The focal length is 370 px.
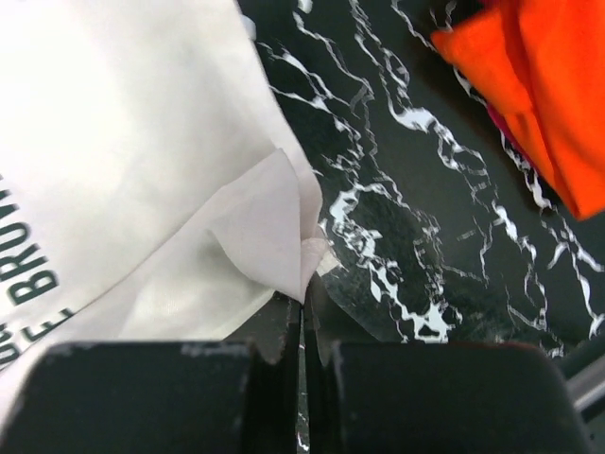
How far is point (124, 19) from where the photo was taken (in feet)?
0.67

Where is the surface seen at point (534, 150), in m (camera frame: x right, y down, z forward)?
(0.160, -0.056, 0.257)

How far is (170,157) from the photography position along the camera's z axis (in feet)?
0.72

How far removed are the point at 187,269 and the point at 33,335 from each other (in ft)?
0.36

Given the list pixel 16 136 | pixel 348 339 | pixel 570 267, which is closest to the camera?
pixel 348 339

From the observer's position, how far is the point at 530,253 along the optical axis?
289 mm

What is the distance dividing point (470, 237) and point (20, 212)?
298 mm

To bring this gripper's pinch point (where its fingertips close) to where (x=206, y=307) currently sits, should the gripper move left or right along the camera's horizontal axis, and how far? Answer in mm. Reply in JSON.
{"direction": "left", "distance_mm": 55}

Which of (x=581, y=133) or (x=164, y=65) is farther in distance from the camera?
(x=581, y=133)

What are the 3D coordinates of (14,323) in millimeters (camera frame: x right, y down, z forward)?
(-176, 56, 220)

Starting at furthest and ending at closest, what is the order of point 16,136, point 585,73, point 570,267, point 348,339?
point 570,267
point 585,73
point 16,136
point 348,339

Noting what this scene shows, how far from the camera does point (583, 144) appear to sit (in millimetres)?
239

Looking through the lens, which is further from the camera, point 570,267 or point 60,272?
point 570,267

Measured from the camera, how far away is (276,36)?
242 millimetres

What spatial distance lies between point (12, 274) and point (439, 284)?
282 millimetres

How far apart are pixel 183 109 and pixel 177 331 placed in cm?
12.9

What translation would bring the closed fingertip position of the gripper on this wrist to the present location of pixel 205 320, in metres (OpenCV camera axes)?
(-0.056, 0.032, 0.063)

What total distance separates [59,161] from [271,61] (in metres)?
0.14

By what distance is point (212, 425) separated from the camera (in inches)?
1.18

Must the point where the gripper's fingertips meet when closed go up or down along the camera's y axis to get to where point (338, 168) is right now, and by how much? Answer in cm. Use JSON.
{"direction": "up", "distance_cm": 6.3}

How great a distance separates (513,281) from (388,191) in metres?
0.13

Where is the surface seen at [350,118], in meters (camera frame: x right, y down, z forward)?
(0.030, -0.078, 0.256)

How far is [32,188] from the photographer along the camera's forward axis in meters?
0.21

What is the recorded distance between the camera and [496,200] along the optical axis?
0.28m

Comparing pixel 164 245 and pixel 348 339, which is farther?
pixel 164 245

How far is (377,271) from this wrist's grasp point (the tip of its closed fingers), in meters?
0.14

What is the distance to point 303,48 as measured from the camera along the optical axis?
9.68 inches
